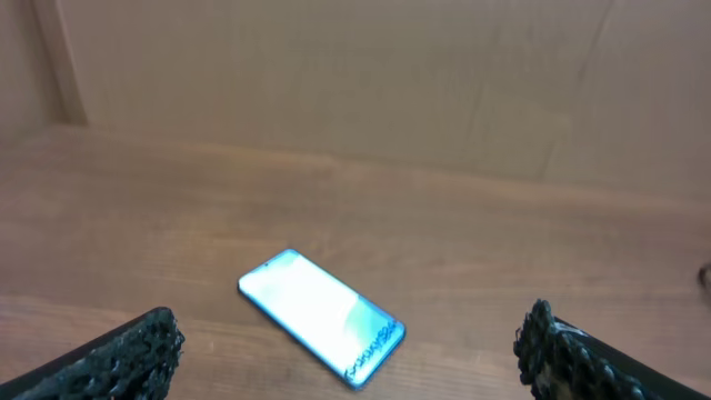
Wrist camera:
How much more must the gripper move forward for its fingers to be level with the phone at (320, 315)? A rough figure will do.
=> 18 centimeters
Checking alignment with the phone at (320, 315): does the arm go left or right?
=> left
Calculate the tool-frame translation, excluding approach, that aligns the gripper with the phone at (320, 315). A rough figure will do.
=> left: 3 centimeters and down: 17 centimeters
